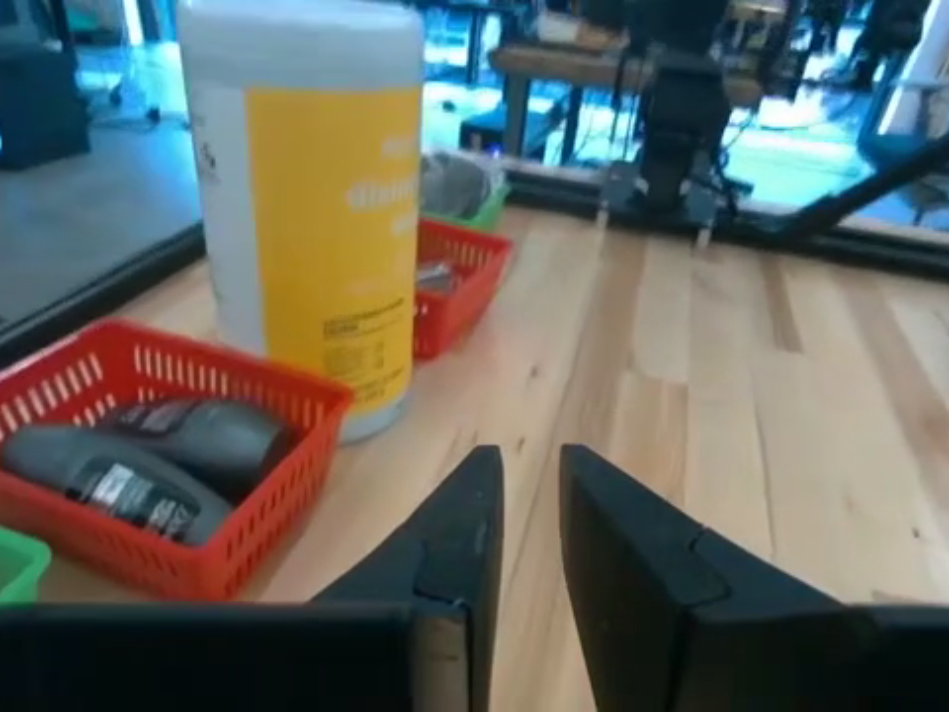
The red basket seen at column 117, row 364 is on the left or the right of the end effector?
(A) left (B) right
(A)
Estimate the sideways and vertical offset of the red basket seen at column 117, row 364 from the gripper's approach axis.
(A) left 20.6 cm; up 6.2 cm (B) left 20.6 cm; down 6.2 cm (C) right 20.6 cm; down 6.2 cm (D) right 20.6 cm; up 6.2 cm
(B)
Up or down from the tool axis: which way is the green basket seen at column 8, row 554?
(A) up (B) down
(B)
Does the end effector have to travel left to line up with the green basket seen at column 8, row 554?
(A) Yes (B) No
(A)
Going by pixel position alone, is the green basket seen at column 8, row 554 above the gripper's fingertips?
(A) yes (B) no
(B)
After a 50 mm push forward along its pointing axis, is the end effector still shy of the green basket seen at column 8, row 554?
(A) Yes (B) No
(A)
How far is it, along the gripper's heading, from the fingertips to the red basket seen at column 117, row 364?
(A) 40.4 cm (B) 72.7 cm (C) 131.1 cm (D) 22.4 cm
(D)
